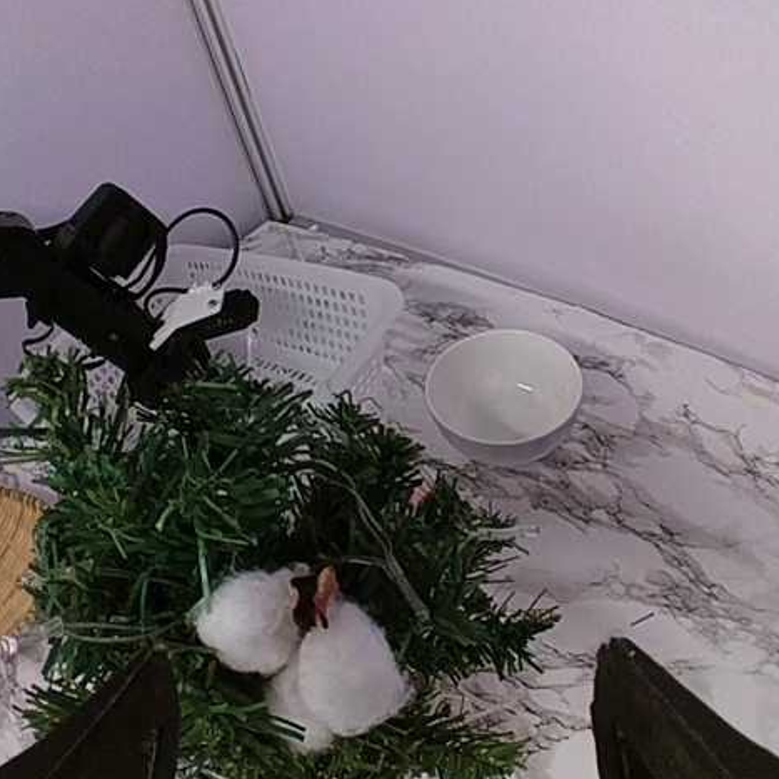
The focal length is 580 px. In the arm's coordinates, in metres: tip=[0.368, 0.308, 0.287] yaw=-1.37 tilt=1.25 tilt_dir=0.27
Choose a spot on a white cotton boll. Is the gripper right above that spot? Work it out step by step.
White cotton boll: at (352, 683)
Spot straight below the gripper: (455, 765)
Gap right in the image ≈ -0.015 m
Gap up in the image ≈ 0.010 m
Image right, in the arm's axes = (cos(yaw), sin(yaw)) = (cos(-1.37), sin(-1.37)) = (0.199, -0.980)
Image up, in the arm's axes = (-sin(yaw), cos(yaw)) = (0.980, 0.199)
Move = gap right × image right + gap up × image up = -0.015 × (0.199, -0.980) + 0.010 × (0.980, 0.199) = (0.007, 0.017) m
Target = tip + move = (0.368, 0.308) + (0.007, 0.017) = (0.375, 0.325) m
Distance to move = √(0.007² + 0.017²) = 0.018 m
Lined up (within 0.02 m)? 0.018 < 0.02, so yes
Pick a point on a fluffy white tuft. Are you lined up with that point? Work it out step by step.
Fluffy white tuft: at (286, 703)
Spot straight below the gripper: (455, 765)
Gap right in the image ≈ -0.035 m
Gap up in the image ≈ 0.007 m
Image right, in the arm's axes = (cos(yaw), sin(yaw)) = (cos(-1.37), sin(-1.37)) = (0.199, -0.980)
Image up, in the arm's axes = (-sin(yaw), cos(yaw)) = (0.980, 0.199)
Move = gap right × image right + gap up × image up = -0.035 × (0.199, -0.980) + 0.007 × (0.980, 0.199) = (0.000, 0.036) m
Target = tip + move = (0.368, 0.308) + (0.000, 0.036) = (0.368, 0.344) m
Distance to move = √(0.000² + 0.036²) = 0.036 m
Lined up (within 0.02 m)? 0.036 ≥ 0.02, so no
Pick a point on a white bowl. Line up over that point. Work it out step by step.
White bowl: at (504, 391)
Spot straight below the gripper: (455, 765)
Gap right in the image ≈ 0.052 m
Gap up in the image ≈ 0.300 m
Image right, in the arm's axes = (cos(yaw), sin(yaw)) = (cos(-1.37), sin(-1.37)) = (0.199, -0.980)
Image up, in the arm's axes = (-sin(yaw), cos(yaw)) = (0.980, 0.199)
Move = gap right × image right + gap up × image up = 0.052 × (0.199, -0.980) + 0.300 × (0.980, 0.199) = (0.304, 0.009) m
Target = tip + move = (0.368, 0.308) + (0.304, 0.009) = (0.672, 0.317) m
Distance to move = √(0.304² + 0.009²) = 0.304 m
Lined up before the move (within 0.02 m)? 0.304 ≥ 0.02, so no
